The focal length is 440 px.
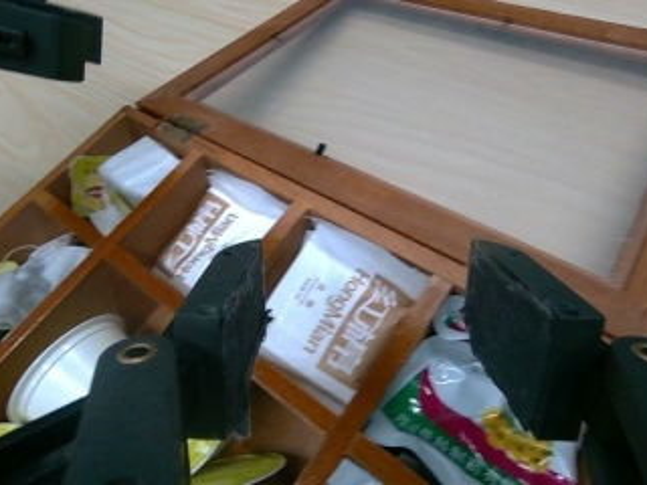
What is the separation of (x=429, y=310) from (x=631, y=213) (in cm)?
12.6

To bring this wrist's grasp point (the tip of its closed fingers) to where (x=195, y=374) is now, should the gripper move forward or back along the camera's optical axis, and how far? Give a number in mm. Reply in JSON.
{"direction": "back", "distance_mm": 41}

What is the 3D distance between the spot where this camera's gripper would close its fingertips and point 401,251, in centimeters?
4.5

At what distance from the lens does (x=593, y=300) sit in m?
0.135

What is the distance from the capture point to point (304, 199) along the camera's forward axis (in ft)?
0.574

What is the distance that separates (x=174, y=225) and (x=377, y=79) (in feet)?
0.521

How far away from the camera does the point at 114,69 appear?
34.7 cm

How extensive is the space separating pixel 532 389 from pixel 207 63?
24.8cm

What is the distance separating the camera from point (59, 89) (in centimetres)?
34.8

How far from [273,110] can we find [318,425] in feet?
0.683

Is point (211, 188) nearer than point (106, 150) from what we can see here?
Yes

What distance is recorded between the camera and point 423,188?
0.228 m

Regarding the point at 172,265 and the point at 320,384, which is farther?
the point at 172,265

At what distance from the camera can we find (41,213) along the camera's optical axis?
0.707 feet

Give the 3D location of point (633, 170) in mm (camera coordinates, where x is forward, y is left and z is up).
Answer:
(209, -150, 35)

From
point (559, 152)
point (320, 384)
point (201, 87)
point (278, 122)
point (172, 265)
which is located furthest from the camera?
point (278, 122)

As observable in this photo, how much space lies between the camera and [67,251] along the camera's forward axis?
0.197m

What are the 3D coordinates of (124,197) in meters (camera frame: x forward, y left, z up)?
(0.206, 0.093, 0.021)

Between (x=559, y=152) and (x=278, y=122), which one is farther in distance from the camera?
(x=278, y=122)

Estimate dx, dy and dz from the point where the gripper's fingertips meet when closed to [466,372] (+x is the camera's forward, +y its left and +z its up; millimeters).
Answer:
(23, -34, -34)

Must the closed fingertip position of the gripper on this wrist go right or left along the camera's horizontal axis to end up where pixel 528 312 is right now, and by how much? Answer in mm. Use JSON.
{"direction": "right", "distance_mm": 24}

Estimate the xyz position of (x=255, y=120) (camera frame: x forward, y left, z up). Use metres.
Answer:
(0.282, 0.043, 0.079)

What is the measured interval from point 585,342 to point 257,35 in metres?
0.266

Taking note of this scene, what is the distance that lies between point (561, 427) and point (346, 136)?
212mm

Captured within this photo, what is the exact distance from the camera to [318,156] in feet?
0.632

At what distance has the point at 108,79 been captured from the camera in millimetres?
342

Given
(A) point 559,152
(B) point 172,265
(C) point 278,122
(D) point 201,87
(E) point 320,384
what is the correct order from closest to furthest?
(E) point 320,384
(B) point 172,265
(A) point 559,152
(D) point 201,87
(C) point 278,122
